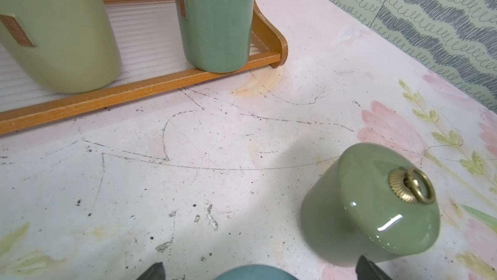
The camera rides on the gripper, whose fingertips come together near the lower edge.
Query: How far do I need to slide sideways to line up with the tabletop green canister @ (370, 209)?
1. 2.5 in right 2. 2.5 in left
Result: 1. 2.5 in right
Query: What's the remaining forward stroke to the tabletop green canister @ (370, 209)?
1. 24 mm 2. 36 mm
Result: 2. 36 mm
